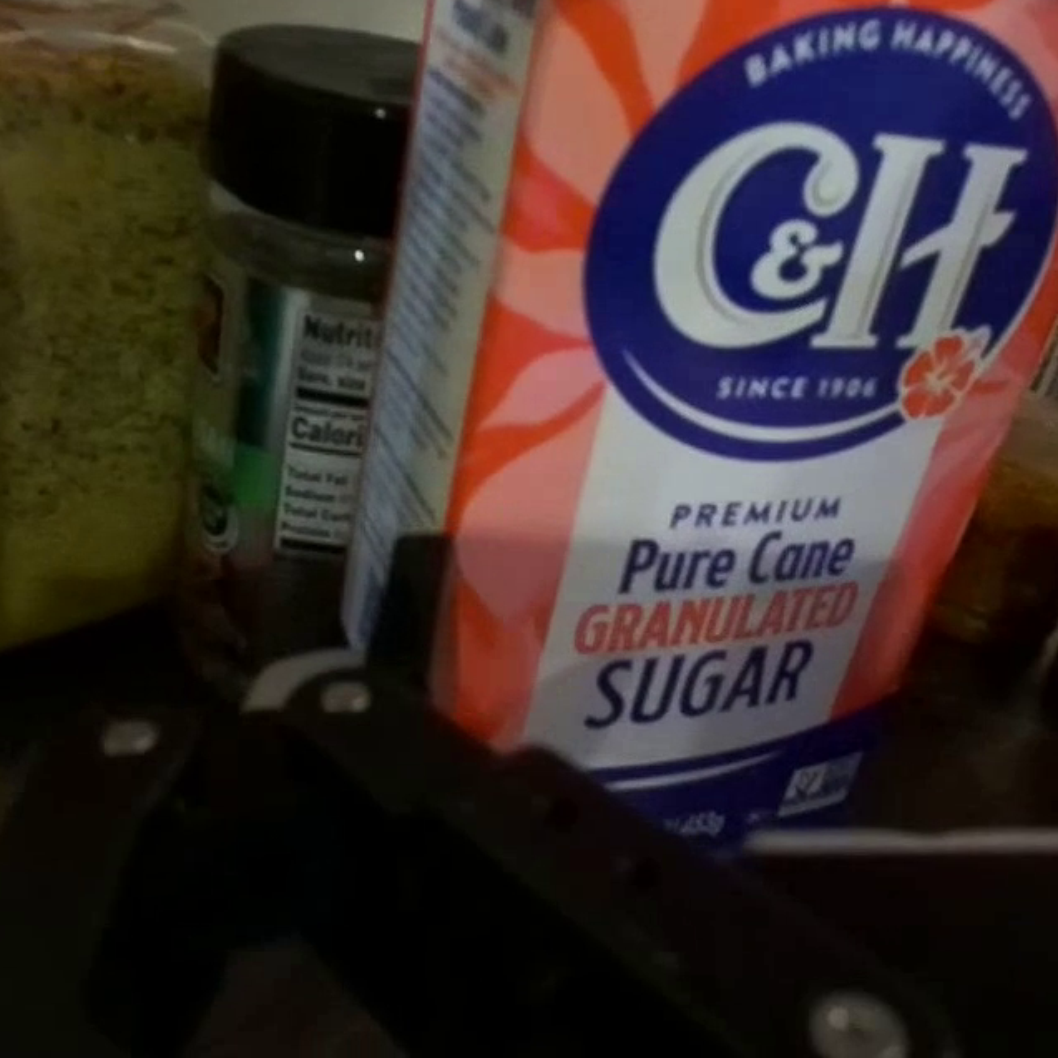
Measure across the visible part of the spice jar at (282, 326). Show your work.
Real size ≈ 11.1 cm
Edges: (242, 654), (320, 28)
Size in pixels = √((320 − 242)² + (654 − 28)²) = 631 px
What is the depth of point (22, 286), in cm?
19.4
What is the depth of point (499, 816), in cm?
9.1
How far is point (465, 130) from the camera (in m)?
0.150
